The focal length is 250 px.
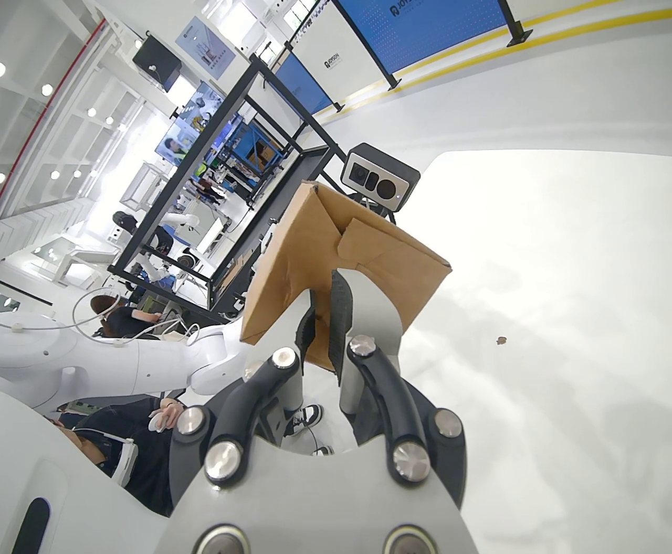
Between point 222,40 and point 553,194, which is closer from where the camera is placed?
point 553,194

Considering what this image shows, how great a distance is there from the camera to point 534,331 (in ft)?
1.116

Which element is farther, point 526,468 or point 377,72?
point 377,72

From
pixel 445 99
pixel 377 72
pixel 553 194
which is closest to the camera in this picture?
pixel 553 194

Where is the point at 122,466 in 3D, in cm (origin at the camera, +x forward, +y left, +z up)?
(69.1, 57.1, -51.9)

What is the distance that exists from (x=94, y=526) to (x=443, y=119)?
8.058ft

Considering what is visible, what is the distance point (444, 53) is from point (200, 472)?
3202 mm

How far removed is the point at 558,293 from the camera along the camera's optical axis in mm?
340

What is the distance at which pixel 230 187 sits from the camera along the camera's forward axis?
374.7cm

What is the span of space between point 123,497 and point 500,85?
8.237ft

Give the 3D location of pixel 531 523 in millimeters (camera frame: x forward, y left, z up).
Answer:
(250, -221, -260)

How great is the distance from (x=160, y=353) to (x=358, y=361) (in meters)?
0.442

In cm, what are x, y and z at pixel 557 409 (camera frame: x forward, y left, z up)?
(28.4, -27.2, -15.2)

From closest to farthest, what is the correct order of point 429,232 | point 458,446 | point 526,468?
point 458,446, point 526,468, point 429,232

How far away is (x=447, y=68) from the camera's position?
6.970ft

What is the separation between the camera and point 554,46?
1.421m

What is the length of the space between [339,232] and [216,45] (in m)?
4.491

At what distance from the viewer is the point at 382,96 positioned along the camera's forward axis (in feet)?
9.548

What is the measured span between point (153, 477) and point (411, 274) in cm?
108.0

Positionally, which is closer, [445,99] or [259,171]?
[445,99]

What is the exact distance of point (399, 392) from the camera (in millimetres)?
71

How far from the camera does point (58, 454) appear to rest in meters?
0.214

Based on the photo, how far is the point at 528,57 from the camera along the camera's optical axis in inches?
60.94
